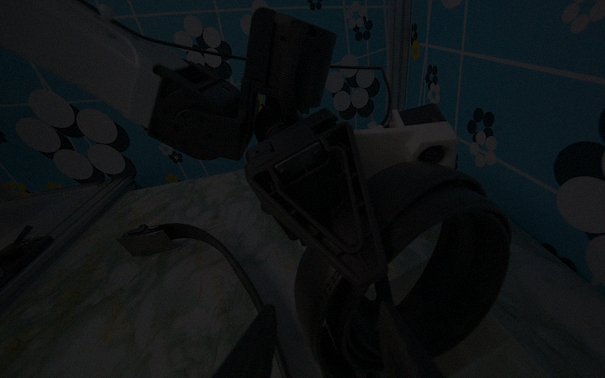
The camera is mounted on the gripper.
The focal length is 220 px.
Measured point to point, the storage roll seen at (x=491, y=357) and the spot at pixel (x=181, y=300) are 31.9 centimetres apart.
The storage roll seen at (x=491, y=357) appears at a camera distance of 14.1 centimetres.
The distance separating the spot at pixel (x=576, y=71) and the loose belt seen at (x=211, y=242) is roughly 48.3 centimetres.
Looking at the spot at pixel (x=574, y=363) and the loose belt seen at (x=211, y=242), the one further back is the loose belt seen at (x=211, y=242).
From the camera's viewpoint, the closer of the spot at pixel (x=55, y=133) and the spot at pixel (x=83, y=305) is the spot at pixel (x=83, y=305).
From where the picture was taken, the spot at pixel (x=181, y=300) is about 29.5 centimetres away.
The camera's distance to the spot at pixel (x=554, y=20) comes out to 22.4 centimetres.
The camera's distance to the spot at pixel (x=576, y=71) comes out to 21.1 centimetres.
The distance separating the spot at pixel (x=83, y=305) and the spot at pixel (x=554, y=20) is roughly 64.7 centimetres.
